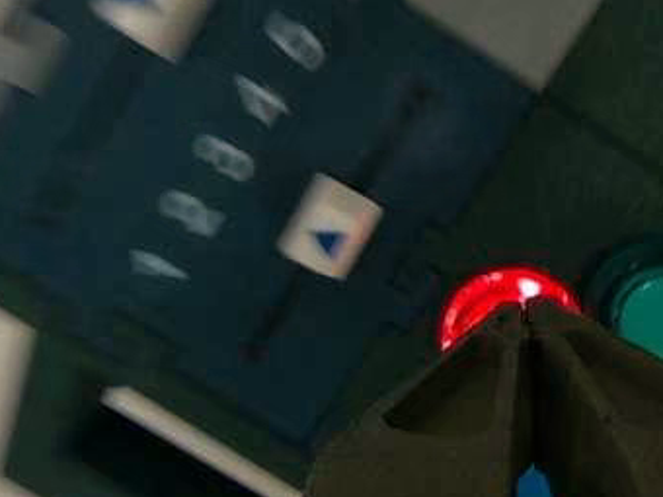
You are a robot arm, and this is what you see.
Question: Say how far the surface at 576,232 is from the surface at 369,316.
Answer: Estimated: 5.1 cm.

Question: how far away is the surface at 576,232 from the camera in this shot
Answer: 18.4 cm.

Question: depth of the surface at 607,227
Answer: About 18.3 cm.

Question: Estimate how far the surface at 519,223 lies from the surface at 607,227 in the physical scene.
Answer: roughly 2.0 cm

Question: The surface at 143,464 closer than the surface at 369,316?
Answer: no

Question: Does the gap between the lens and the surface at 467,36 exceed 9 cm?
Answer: yes

